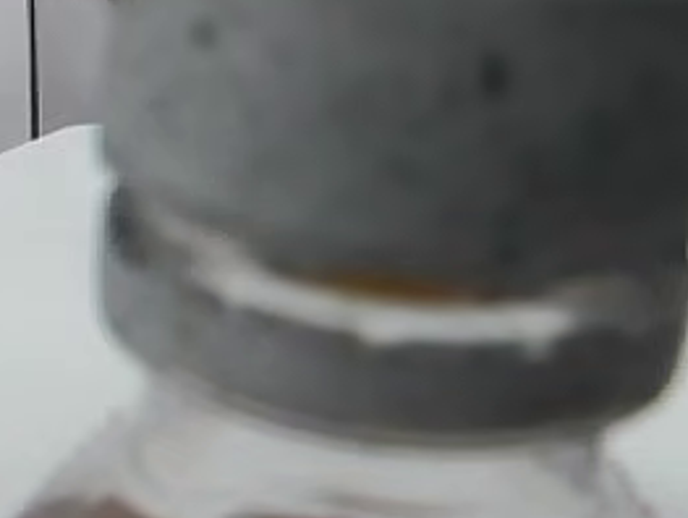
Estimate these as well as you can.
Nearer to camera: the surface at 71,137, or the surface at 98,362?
surface at 98,362
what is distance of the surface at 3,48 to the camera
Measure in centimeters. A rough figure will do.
76
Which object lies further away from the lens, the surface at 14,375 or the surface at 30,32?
surface at 30,32
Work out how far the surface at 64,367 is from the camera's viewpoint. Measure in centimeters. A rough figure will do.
46
